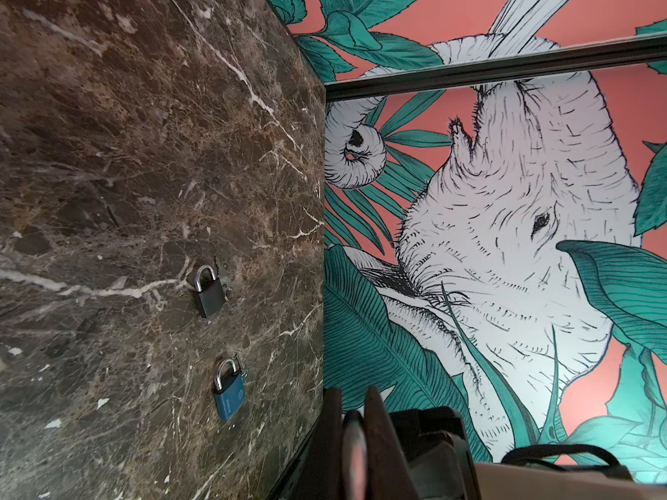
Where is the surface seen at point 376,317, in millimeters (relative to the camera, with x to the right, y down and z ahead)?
(110, 157, 704)

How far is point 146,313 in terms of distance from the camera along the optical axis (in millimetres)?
258

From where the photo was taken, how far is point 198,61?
11.85 inches

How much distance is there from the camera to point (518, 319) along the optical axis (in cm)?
59.5

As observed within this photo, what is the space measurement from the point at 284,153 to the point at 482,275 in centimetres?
49.0

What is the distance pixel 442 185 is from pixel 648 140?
0.396 metres

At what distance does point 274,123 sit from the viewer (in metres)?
0.445

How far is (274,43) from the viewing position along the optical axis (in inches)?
17.25

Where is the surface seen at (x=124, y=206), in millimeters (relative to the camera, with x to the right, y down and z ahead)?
(-168, -33, 238)

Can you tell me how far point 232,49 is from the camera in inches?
13.78

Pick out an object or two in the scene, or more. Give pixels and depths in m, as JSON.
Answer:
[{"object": "black padlock", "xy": [209, 294], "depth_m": 0.312}]

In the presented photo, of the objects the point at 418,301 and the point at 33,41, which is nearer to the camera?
the point at 33,41

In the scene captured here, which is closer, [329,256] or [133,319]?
[133,319]

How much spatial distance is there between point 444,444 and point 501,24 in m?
0.649

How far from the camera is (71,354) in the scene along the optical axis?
209mm

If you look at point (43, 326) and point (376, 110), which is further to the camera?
point (376, 110)

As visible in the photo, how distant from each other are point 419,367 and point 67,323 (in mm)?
645

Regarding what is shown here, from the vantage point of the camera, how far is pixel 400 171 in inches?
26.62
